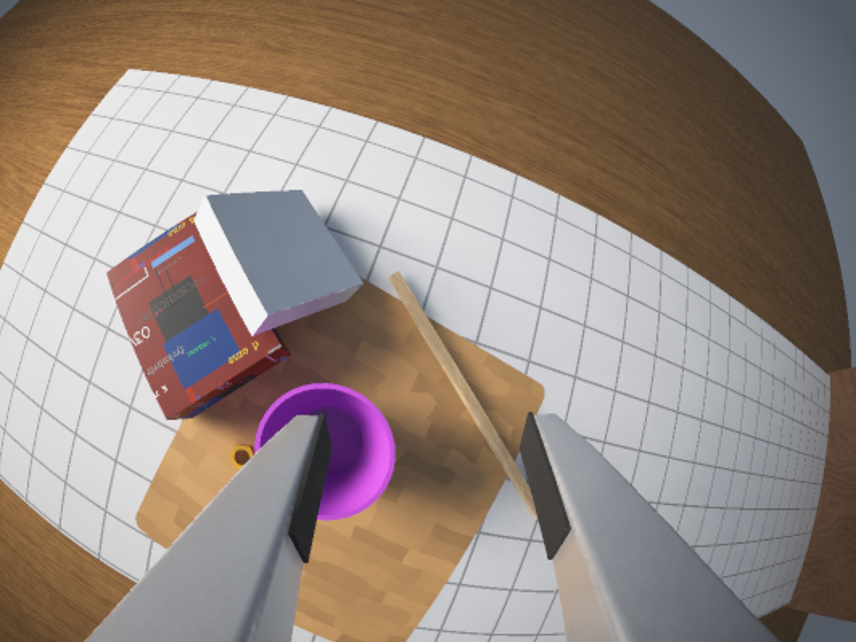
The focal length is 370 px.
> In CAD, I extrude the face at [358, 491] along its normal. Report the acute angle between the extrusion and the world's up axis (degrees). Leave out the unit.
81
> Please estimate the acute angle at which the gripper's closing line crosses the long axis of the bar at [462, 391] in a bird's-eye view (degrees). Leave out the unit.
58
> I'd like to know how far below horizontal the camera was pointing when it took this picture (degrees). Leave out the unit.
72
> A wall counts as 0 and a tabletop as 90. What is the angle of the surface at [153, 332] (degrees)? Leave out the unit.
90
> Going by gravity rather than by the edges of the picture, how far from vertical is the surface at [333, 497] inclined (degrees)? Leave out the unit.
9
